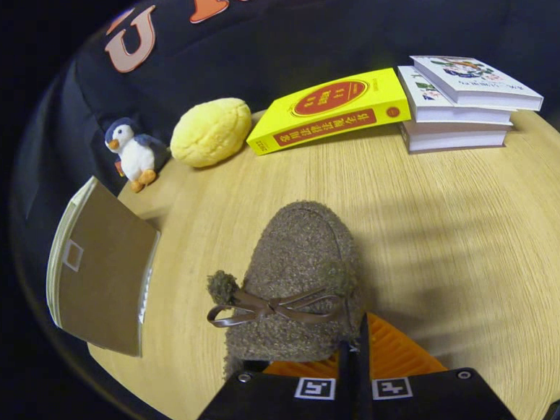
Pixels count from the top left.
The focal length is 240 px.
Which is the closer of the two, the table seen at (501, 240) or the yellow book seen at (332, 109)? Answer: I'd say the table.
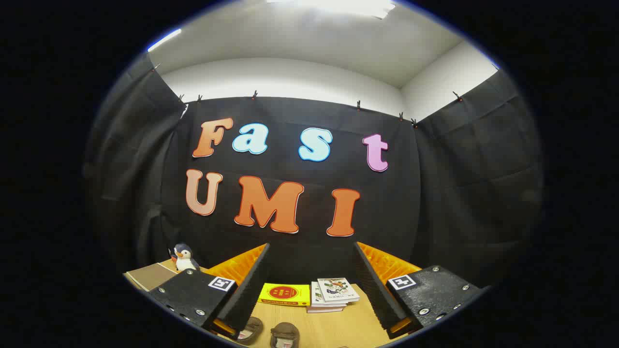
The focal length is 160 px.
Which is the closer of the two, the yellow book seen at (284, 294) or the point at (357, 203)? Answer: I'd say the yellow book seen at (284, 294).
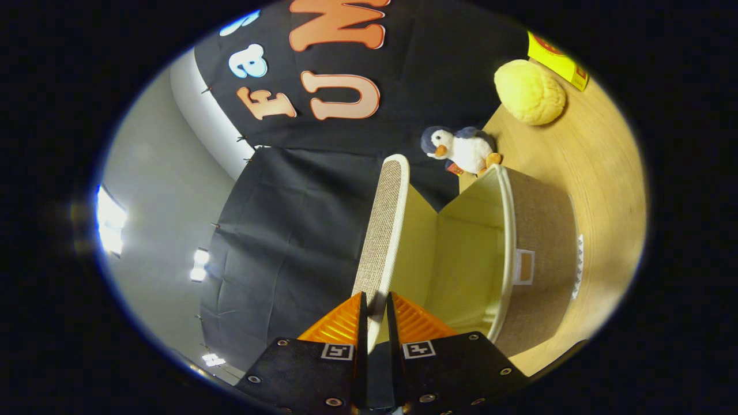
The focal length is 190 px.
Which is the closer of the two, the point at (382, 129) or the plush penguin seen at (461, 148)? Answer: I'd say the plush penguin seen at (461, 148).
